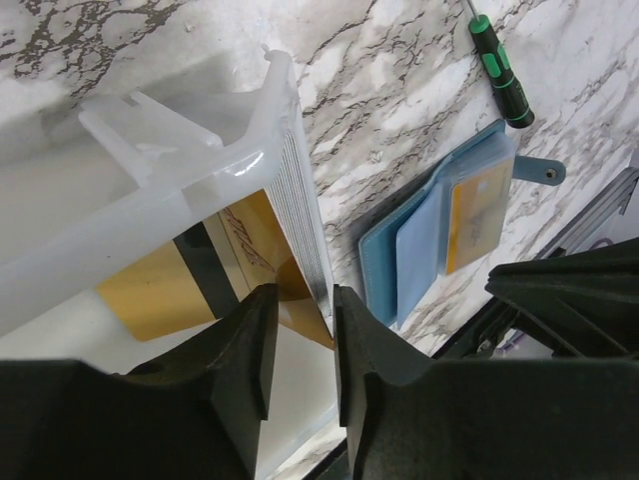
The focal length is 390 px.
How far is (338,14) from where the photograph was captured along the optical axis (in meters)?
0.165

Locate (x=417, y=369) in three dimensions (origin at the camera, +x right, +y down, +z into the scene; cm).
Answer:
(1.8, 2.3, 7.3)

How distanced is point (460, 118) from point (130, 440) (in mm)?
259

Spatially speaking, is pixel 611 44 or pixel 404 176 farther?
pixel 611 44

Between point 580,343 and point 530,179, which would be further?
point 530,179

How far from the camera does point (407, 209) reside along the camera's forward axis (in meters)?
0.236

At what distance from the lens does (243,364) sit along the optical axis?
9.6 centimetres

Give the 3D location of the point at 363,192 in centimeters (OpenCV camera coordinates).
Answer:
(2.4, -3.0, 22.9)

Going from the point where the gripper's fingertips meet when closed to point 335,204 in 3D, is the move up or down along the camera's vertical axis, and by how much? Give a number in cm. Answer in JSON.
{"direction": "up", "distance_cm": 4.1}

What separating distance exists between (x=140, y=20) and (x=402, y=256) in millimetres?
175

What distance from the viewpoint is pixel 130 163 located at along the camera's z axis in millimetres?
82

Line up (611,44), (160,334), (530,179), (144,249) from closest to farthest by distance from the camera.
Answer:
(144,249), (160,334), (530,179), (611,44)

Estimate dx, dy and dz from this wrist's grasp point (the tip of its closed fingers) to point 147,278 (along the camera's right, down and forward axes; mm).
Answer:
(-63, -6, 5)

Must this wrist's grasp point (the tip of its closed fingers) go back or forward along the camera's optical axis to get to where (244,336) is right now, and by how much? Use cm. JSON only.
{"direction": "back", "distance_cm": 5.2}

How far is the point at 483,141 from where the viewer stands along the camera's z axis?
27.5cm

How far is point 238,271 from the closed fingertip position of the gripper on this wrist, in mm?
35

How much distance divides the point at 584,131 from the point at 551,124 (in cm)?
9.3

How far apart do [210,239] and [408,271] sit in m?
0.140

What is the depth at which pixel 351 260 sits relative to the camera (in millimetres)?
251

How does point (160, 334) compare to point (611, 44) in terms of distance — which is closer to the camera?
point (160, 334)

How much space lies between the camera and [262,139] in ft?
0.273

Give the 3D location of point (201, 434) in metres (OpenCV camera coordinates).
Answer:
(-0.020, 0.031, 0.065)

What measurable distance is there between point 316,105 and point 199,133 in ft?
0.328

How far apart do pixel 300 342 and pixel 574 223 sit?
0.480 m

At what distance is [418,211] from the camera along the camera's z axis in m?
0.236

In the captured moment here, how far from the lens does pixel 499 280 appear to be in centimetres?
23.8

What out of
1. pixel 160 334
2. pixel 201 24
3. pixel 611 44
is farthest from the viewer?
pixel 611 44
